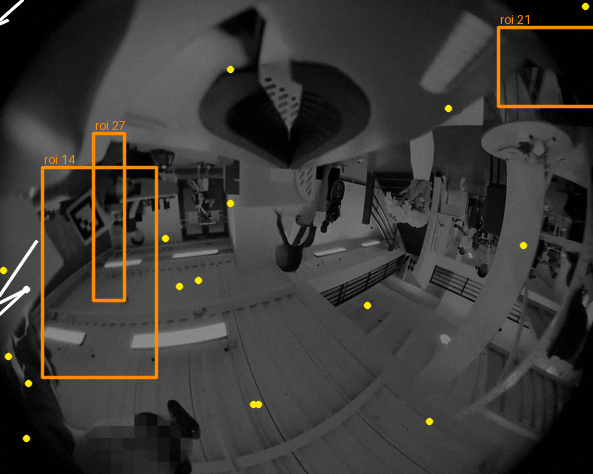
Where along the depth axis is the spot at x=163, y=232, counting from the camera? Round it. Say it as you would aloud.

three hundred eighty-two centimetres

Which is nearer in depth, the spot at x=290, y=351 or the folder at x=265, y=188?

the folder at x=265, y=188

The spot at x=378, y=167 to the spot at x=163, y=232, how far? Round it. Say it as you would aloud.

six hundred fifty centimetres

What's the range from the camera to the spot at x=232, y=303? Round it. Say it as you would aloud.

two hundred two centimetres

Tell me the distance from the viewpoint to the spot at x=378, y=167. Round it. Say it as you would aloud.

two hundred thirty-nine centimetres

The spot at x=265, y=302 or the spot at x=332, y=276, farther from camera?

the spot at x=332, y=276

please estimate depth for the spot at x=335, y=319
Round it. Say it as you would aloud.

one hundred seventy-nine centimetres

